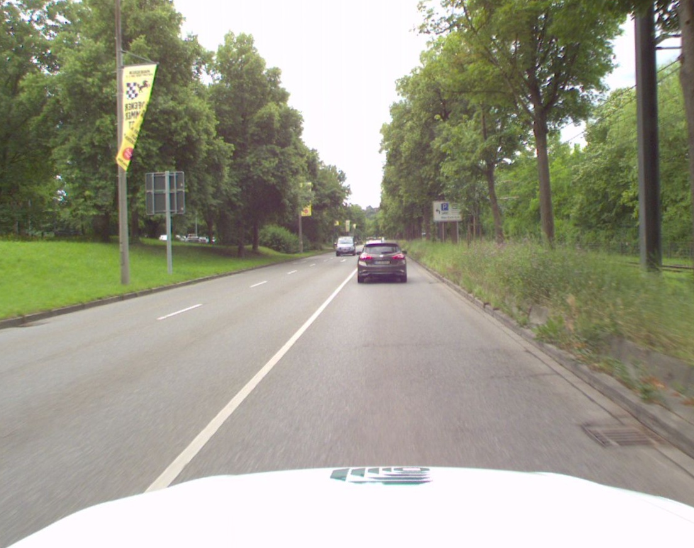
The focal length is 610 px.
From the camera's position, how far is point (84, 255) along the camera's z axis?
26945mm

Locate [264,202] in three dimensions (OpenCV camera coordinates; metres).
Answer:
(-6.47, -5.64, 48.71)

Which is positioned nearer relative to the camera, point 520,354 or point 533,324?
point 520,354

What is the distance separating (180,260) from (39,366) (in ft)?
89.4

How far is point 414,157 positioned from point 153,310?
2582cm

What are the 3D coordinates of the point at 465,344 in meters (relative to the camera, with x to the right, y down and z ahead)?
(1.72, 0.99, 8.81)

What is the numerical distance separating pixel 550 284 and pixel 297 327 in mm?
4323

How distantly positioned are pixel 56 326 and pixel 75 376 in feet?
19.9

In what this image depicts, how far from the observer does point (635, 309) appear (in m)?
6.17

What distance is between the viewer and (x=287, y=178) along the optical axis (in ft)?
143

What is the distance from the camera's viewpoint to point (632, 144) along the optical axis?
40.9 meters

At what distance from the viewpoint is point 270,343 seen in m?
9.21

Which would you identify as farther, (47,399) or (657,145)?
(657,145)

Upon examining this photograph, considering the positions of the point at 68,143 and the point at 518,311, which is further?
the point at 68,143

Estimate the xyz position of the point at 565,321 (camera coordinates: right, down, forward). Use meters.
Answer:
(2.91, 0.61, 8.03)

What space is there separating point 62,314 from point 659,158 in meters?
14.3

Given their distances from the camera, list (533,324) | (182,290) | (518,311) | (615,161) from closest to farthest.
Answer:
1. (533,324)
2. (518,311)
3. (182,290)
4. (615,161)

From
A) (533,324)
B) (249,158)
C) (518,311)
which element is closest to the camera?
(533,324)

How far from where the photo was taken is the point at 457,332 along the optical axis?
32.8ft

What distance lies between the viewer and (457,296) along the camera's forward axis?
1590 cm

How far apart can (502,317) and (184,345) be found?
5.53m

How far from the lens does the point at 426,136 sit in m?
37.8

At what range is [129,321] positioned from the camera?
12637mm
